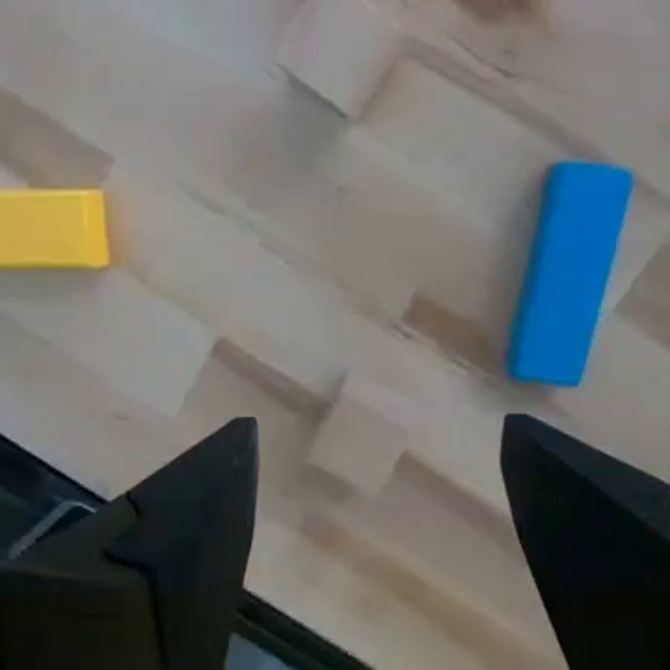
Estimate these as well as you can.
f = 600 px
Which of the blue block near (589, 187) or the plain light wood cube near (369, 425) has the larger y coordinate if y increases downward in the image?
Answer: The plain light wood cube
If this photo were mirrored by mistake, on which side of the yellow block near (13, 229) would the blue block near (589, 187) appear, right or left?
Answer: Left
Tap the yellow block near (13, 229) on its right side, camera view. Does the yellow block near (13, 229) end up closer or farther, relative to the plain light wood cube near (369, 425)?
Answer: Farther
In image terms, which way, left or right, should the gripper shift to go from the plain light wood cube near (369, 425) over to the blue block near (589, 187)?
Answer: Right
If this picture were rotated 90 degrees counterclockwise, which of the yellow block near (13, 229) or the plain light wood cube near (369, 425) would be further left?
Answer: The yellow block
